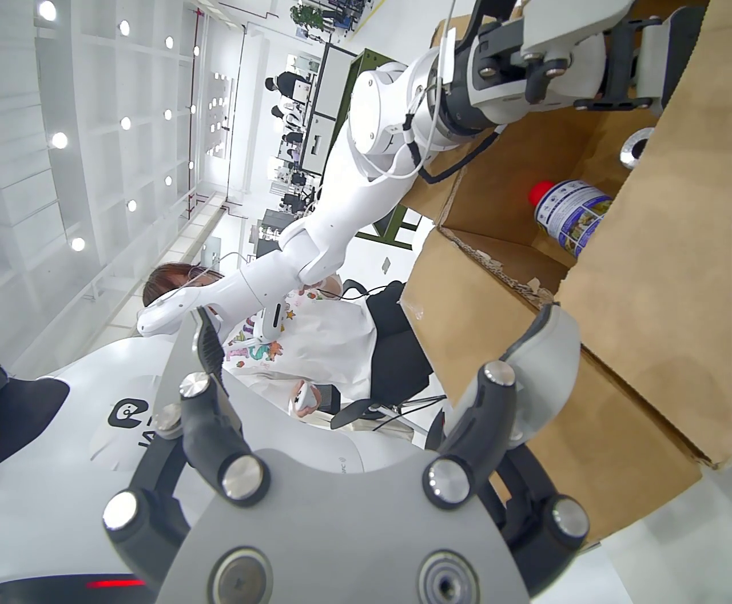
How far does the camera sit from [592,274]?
0.534 ft

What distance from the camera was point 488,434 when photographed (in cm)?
6.3

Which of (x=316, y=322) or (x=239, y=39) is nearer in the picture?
(x=316, y=322)

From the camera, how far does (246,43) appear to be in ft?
17.005

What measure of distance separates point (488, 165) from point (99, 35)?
6.288 meters

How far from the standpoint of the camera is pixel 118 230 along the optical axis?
194.11 inches

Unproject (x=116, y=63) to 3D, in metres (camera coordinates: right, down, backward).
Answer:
(-3.772, -3.706, -3.953)

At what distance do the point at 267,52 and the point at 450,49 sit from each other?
23.556 ft

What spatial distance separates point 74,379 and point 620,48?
54.6 cm

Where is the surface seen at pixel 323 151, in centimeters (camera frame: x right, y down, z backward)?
(-19.0, -89.2, -168.8)

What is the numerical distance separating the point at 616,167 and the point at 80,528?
0.618 m

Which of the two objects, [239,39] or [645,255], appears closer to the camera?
[645,255]

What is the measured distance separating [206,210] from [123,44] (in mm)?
3170

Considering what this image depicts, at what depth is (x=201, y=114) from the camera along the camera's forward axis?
587.4 cm

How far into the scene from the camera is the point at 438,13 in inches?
81.41

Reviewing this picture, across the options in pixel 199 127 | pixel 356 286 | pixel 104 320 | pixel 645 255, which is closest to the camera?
pixel 645 255

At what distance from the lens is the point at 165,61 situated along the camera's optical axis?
4871 millimetres

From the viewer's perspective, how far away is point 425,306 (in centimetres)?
33.3

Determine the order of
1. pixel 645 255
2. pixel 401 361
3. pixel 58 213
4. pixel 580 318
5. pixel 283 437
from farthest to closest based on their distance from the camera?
pixel 58 213 → pixel 401 361 → pixel 283 437 → pixel 580 318 → pixel 645 255

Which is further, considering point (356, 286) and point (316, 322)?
point (356, 286)

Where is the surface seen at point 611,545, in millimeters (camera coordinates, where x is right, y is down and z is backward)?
(256, 247, -232)

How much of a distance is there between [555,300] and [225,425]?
21.4 centimetres

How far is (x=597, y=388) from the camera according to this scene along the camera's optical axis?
146 mm
